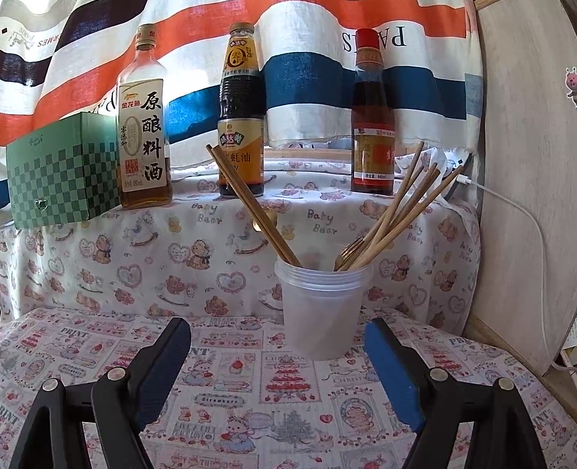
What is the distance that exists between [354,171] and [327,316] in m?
0.212

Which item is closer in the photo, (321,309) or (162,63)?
(321,309)

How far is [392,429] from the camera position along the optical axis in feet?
0.494

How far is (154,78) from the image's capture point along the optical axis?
0.800 feet

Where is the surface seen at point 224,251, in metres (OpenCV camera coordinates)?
(-0.073, 0.020, 0.292)

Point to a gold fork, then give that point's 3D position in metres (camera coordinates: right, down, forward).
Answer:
(348,253), at (0.063, 0.019, 0.265)

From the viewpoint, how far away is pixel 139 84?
237 mm

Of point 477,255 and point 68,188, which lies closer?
point 68,188

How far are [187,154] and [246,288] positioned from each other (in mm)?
208

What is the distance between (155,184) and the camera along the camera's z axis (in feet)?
0.931

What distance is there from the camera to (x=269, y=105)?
0.278m

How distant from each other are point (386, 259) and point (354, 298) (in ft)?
0.400

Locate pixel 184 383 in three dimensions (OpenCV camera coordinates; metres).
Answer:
(-0.097, 0.139, 0.200)

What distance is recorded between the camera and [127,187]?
27.1cm

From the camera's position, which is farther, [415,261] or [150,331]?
[415,261]

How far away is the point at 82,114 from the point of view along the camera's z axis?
0.665ft

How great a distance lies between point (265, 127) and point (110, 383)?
12.19 inches

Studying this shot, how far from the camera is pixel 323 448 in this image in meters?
0.141
